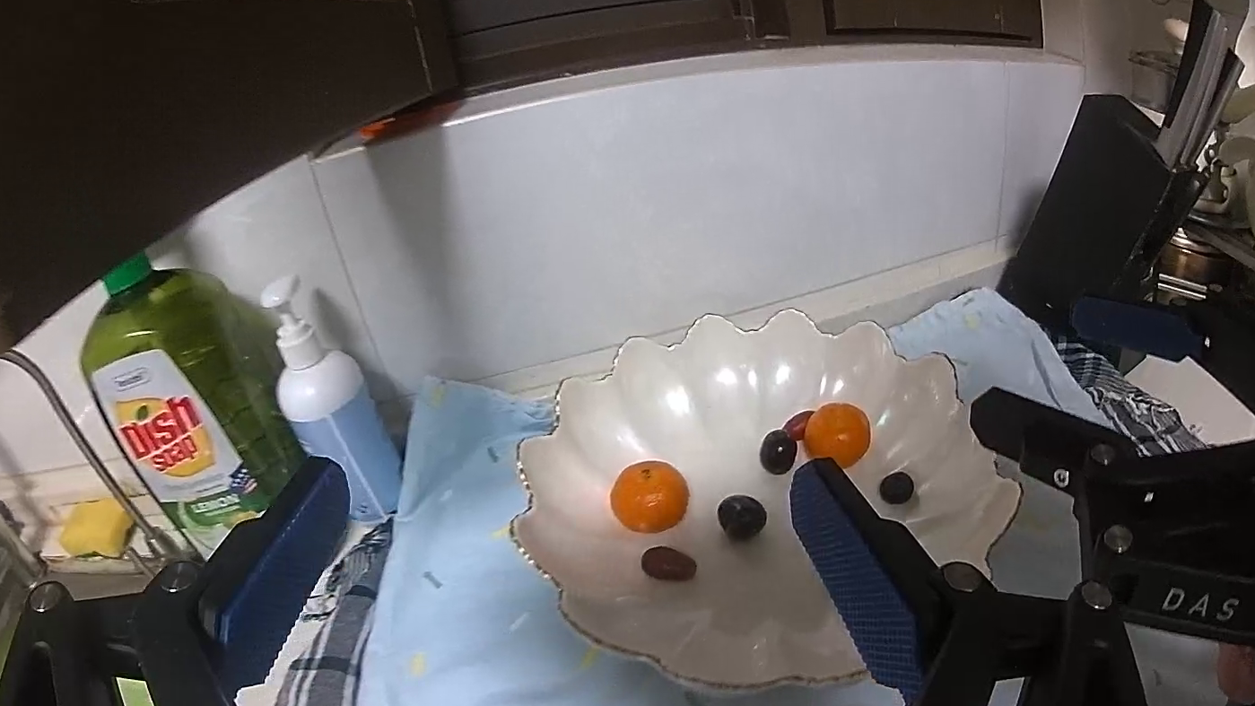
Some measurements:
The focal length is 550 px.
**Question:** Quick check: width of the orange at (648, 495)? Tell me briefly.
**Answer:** Measured across, the orange at (648, 495) comes to 0.047 m.

